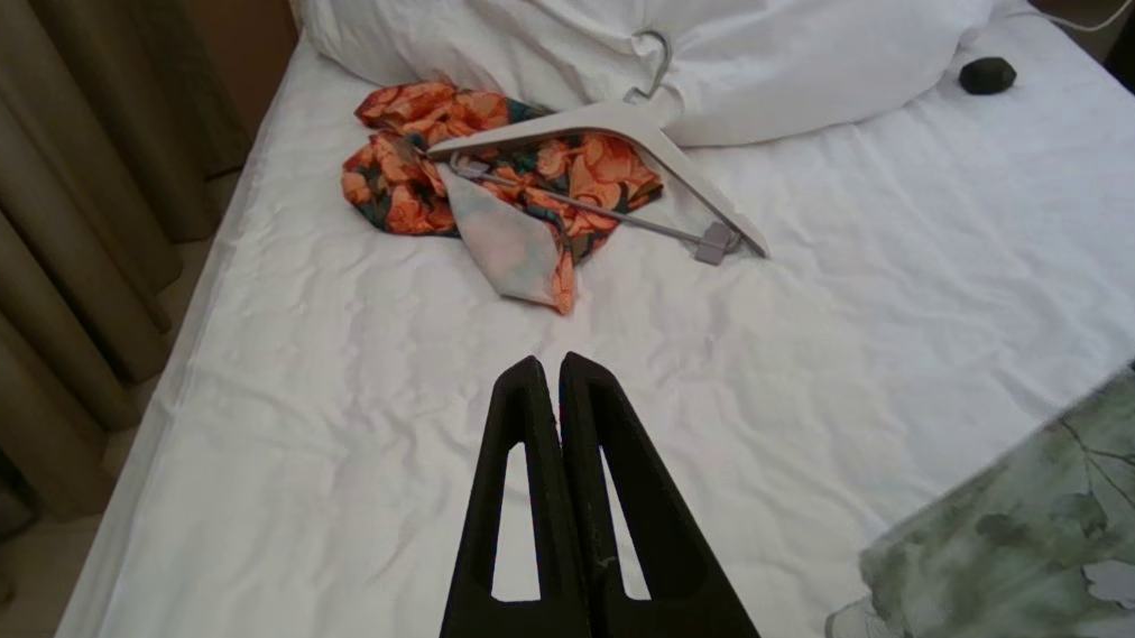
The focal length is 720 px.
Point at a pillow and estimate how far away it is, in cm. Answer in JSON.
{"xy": [789, 65], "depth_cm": 85.0}
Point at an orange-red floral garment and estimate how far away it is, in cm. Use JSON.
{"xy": [584, 166], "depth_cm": 89.3}
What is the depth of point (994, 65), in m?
0.924
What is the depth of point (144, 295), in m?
1.617
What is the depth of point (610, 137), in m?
0.897
